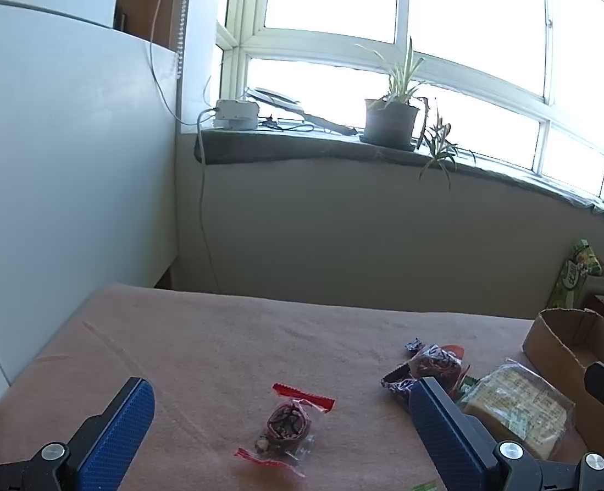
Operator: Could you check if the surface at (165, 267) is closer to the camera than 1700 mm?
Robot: Yes.
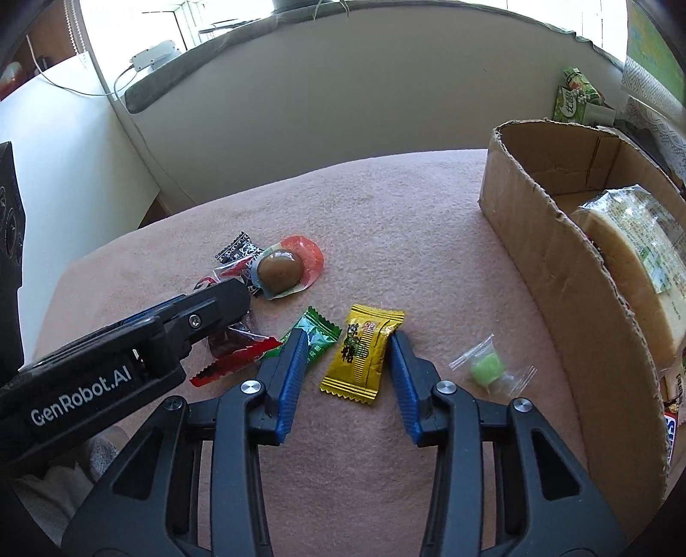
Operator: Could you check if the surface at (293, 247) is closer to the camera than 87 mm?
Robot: No.
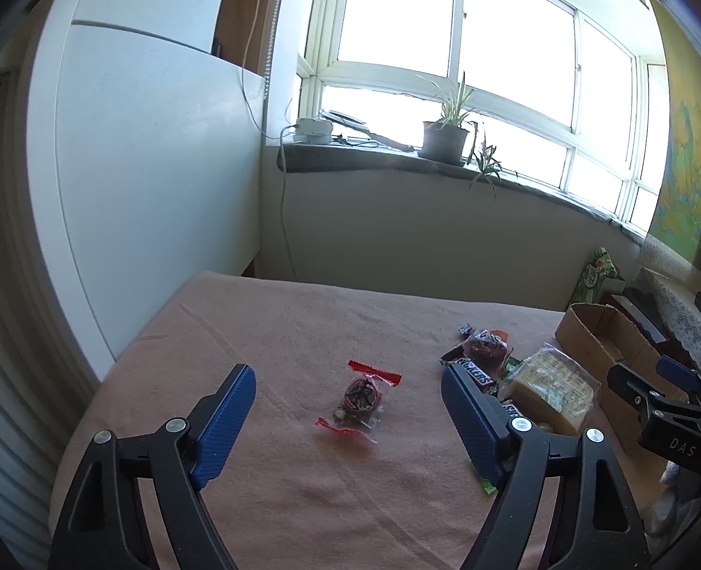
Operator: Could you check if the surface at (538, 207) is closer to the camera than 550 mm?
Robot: No.
